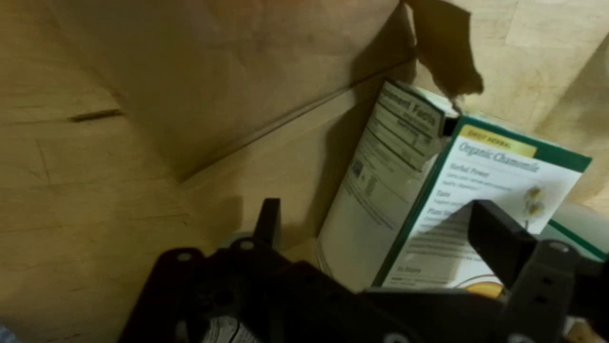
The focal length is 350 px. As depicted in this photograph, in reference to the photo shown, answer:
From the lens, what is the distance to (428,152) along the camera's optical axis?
0.478 feet

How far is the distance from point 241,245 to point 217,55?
8.9 cm

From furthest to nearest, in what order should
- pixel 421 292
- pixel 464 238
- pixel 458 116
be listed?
pixel 464 238, pixel 458 116, pixel 421 292

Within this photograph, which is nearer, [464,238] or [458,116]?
[458,116]

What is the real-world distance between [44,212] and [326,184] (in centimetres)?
14.2

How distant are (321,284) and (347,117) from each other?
4.51 inches

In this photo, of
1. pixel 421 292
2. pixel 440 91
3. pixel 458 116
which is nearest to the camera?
pixel 421 292

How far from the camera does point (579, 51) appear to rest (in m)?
0.21

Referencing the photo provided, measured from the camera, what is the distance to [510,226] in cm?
13.0

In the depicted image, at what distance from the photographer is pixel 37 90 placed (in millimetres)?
144

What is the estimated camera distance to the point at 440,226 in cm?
15.6

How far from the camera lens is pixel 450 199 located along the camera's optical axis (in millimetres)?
151

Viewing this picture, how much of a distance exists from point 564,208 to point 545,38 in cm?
10.4

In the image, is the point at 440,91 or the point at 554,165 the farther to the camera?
the point at 440,91

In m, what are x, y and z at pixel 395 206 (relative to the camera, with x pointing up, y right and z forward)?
(-0.015, 0.040, 0.159)

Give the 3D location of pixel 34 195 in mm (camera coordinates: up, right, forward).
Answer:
(-10, -127, 163)

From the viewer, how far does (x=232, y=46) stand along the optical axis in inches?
6.13

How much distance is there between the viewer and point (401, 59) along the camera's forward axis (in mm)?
181

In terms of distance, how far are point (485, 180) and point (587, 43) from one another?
0.14 meters

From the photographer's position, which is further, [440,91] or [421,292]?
[440,91]

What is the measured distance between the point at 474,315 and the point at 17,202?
0.19 m

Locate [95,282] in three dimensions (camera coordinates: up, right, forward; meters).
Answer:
(-0.060, -0.117, 0.194)

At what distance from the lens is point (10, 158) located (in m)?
0.15
